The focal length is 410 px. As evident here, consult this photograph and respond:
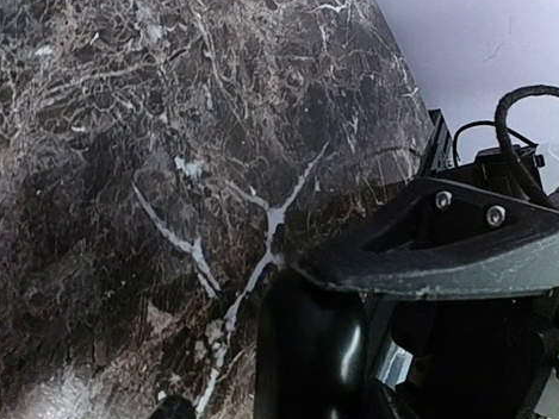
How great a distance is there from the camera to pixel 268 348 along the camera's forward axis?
9.0 cm

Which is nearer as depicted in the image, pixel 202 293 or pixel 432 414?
pixel 432 414

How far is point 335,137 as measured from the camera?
1.101 feet

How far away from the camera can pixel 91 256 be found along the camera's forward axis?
0.519 ft

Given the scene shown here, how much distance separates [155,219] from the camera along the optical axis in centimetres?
18.7

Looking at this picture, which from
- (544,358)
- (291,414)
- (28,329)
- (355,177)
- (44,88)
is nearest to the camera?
(291,414)

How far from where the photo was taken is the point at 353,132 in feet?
1.194

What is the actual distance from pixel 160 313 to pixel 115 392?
4.3 centimetres

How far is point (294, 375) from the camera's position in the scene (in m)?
0.086

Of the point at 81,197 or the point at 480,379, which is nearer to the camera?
the point at 480,379

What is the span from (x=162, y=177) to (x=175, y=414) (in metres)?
0.135

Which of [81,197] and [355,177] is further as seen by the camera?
[355,177]

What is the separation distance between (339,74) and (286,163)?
14.1cm

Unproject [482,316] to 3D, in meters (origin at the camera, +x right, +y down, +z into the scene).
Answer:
(0.072, 0.038, 0.131)

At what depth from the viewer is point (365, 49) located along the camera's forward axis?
435 mm

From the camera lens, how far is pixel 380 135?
0.414 meters

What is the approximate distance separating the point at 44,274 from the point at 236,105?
15.4 cm

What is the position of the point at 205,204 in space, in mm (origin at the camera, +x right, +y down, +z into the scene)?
(-39, -3, 214)

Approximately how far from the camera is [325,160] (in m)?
0.315

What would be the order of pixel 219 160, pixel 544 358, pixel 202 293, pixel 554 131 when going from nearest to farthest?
pixel 544 358
pixel 202 293
pixel 219 160
pixel 554 131

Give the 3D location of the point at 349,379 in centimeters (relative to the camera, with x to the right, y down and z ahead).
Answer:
(1.6, 3.8, 8.7)

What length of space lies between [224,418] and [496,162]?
37.4 cm
